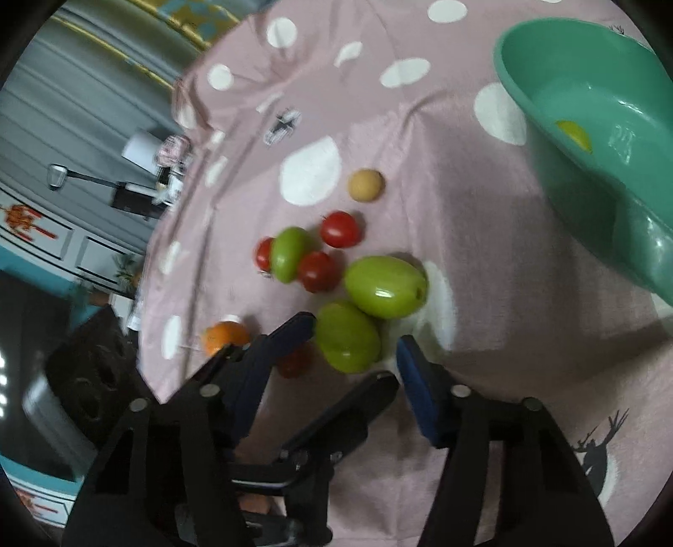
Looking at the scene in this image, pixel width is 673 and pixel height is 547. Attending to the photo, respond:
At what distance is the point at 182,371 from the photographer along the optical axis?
0.237 m

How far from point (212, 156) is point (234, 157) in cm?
14.8

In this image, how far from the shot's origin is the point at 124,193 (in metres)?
0.973

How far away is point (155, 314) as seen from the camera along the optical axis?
39.1 centimetres

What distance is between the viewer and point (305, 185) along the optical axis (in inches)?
8.92

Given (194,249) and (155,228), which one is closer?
(194,249)

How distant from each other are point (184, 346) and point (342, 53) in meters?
0.526

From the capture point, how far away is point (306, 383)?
172 mm

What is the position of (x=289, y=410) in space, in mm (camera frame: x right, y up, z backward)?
(-36, -101, -171)

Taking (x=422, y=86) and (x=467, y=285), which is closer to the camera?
(x=467, y=285)

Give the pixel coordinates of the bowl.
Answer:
(631,219)

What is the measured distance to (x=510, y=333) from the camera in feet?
0.330

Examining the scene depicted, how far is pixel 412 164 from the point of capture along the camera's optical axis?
0.160m

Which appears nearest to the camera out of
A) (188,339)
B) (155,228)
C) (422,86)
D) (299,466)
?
(299,466)

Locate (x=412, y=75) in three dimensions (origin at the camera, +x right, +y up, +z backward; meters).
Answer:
(0.086, 0.230, -0.223)

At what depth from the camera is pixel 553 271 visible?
10.4 cm

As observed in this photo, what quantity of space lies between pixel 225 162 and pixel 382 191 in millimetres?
367

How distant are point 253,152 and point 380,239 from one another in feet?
0.976
